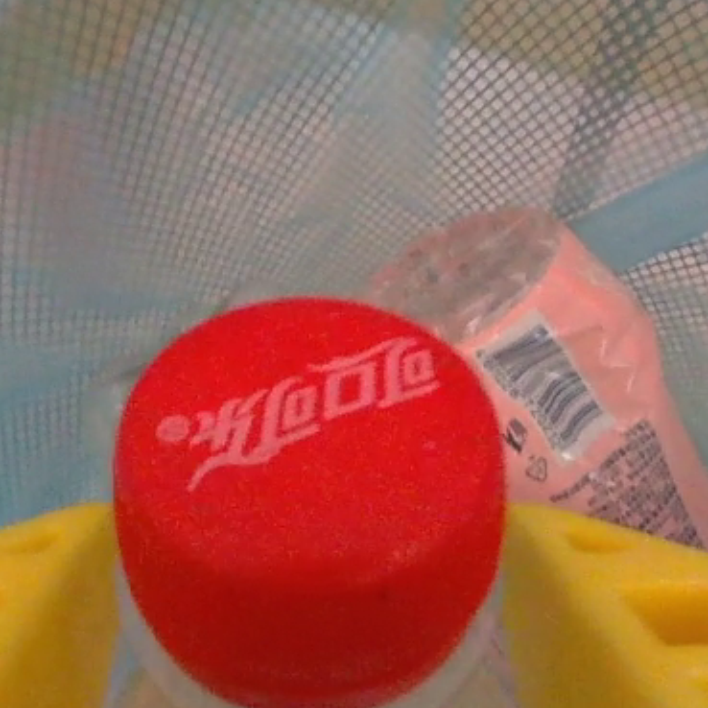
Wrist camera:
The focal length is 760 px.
Q1. Straight-line distance, gripper fingertips to the pink-labelled bottle at (565, 373)?
A1. 80 mm.

Q2. Straight-line distance, gripper fingertips to the red cap at (309, 488)?
A2. 23 mm.

